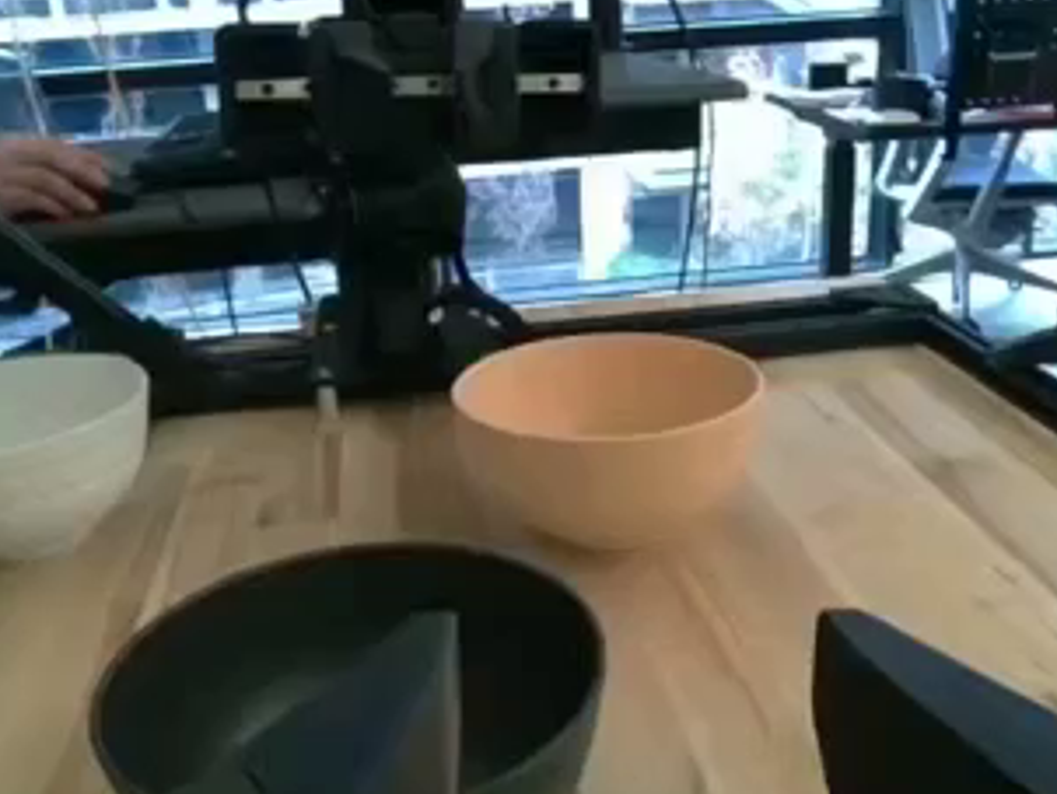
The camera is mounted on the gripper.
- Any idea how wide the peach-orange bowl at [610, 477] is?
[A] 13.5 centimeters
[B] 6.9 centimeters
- [A] 13.5 centimeters
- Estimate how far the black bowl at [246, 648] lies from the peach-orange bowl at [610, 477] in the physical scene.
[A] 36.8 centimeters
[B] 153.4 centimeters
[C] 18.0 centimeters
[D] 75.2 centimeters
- [C] 18.0 centimeters
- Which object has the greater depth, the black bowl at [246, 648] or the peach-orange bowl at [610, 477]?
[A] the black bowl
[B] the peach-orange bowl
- [B] the peach-orange bowl
